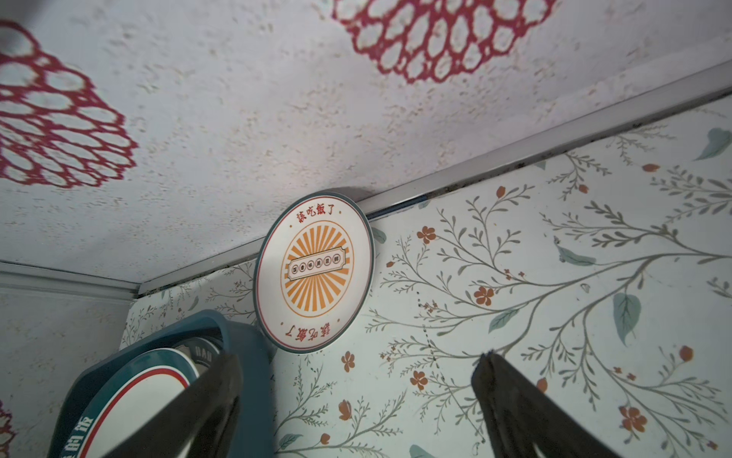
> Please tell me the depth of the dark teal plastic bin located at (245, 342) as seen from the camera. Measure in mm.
274
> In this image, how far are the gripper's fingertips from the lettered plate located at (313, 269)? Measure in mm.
229
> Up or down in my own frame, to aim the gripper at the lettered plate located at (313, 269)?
down
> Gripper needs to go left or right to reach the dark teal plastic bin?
left
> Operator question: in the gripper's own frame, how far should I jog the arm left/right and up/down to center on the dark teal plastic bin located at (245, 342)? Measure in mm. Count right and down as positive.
[-125, 143]
